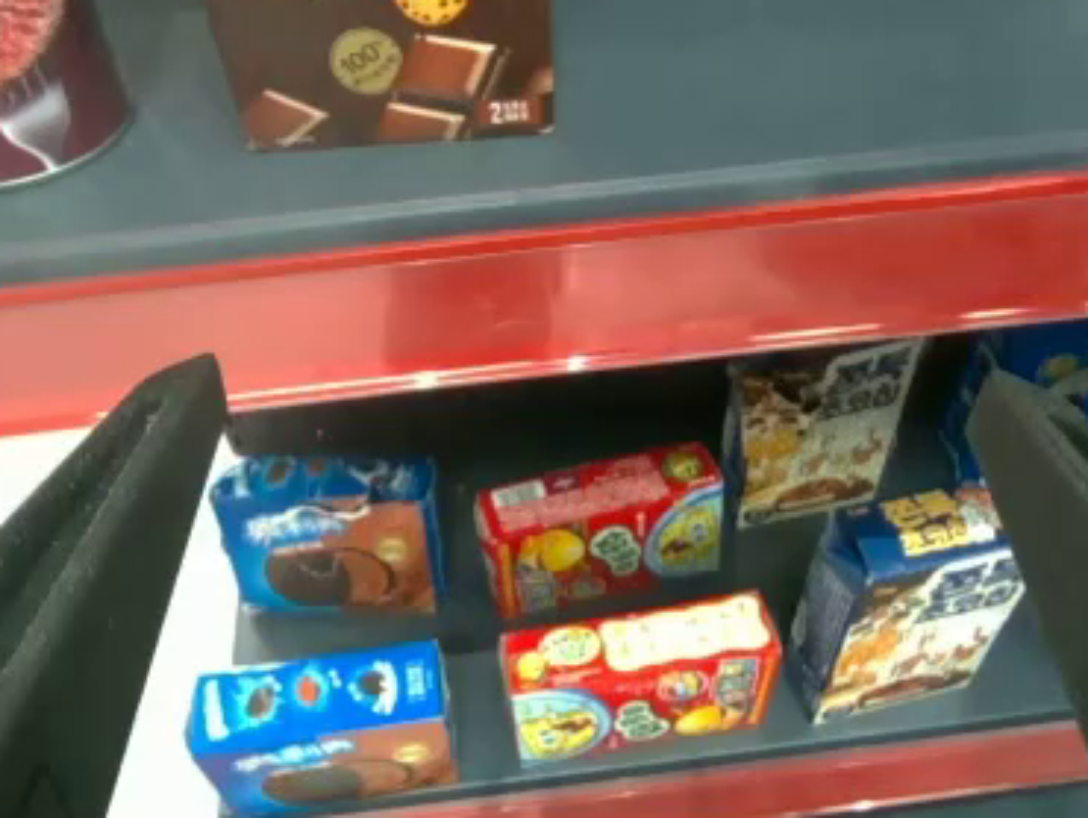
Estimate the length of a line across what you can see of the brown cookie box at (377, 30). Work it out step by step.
Real span ≈ 8.7 cm
Edge pixels: (213, 30), (551, 30)
Apparent span = 551 − 213 = 338 px
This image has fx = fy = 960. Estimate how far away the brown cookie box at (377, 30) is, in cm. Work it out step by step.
Distance = focal length × real span ÷ apparent span = 960 × 8.7 ÷ 338 = 24.7 cm
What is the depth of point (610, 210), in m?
0.253
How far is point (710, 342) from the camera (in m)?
0.268
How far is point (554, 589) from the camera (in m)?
0.608
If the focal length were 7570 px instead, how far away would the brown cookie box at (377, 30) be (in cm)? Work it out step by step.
Distance = focal length × real span ÷ apparent span = 7570 × 8.7 ÷ 338 = 194.8 cm
